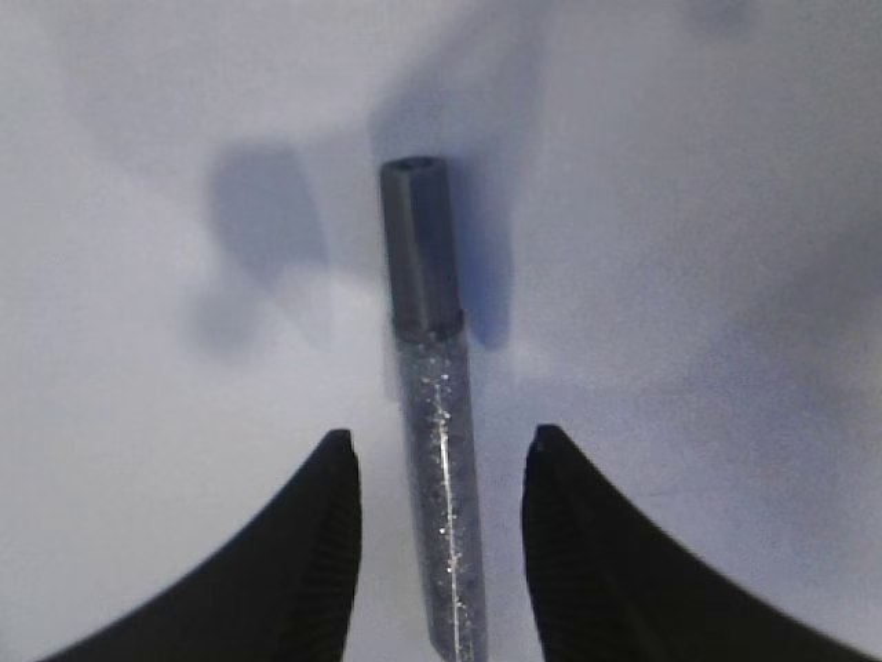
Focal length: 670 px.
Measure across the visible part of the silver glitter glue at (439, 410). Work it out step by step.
True size ≈ 1.5 cm
Edges: (402, 414), (471, 407)
Apparent size = √((471 − 402)² + (414 − 407)²) = 69 px
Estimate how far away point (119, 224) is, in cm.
13.1
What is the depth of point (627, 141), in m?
0.119
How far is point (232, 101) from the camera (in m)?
0.120
